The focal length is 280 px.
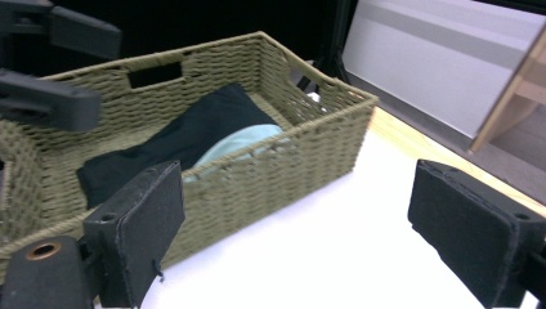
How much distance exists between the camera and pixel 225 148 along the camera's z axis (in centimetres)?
32.6

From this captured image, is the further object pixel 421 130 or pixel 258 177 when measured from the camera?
pixel 421 130

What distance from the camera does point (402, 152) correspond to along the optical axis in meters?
0.452

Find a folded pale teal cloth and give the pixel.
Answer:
[238, 142]

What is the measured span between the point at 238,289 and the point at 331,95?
0.259 meters

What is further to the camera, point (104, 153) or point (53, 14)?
point (104, 153)

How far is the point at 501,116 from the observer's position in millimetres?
1243

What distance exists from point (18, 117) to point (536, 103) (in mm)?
2086

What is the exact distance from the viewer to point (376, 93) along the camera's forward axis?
162.1 centimetres

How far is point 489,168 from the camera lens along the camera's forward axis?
125.8 centimetres

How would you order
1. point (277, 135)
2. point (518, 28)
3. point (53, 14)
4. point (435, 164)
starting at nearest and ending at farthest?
point (435, 164) → point (53, 14) → point (277, 135) → point (518, 28)

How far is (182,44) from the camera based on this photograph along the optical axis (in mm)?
1139

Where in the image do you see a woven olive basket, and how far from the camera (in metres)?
(283, 174), 0.301 metres

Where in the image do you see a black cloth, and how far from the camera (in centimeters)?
(193, 129), 36.2 centimeters

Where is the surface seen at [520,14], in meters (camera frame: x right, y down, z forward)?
(0.895, -0.502, 1.004)

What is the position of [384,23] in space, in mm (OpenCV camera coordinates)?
(579, -675, 1439)

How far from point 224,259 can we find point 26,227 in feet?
0.658

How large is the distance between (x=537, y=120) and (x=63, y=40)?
207.0cm

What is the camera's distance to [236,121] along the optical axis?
353 mm

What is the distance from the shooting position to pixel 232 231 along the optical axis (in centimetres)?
31.5
